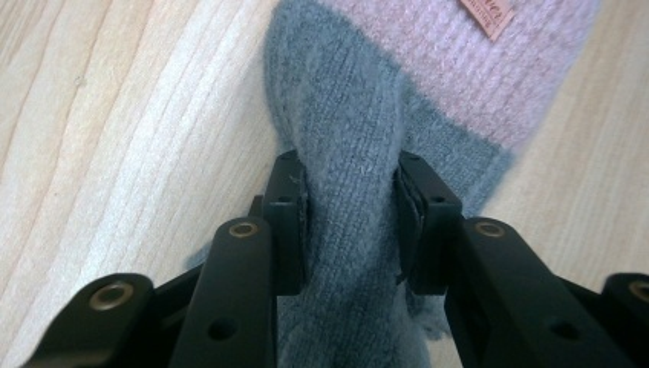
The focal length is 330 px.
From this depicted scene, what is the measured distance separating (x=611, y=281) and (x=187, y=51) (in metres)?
0.14

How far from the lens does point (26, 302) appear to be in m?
0.11

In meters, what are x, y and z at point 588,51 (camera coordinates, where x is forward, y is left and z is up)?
(0.132, -0.106, 0.053)

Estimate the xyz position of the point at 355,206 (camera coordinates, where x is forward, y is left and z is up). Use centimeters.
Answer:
(9.0, -0.8, -0.6)

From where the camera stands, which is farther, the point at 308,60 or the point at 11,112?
the point at 11,112

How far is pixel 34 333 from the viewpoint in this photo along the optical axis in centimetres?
11.0

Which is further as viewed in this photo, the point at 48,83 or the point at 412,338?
the point at 48,83

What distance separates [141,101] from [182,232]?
50 millimetres

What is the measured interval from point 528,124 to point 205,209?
0.12 m

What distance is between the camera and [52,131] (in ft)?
0.38

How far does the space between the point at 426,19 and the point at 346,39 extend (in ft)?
0.10

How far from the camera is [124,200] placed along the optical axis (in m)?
0.12

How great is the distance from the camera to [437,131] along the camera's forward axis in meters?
0.11

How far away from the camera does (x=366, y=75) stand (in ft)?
0.31

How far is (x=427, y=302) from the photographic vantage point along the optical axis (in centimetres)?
10.0

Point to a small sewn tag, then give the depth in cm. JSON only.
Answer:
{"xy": [487, 14], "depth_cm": 11.2}

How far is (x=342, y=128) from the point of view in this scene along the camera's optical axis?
0.09m
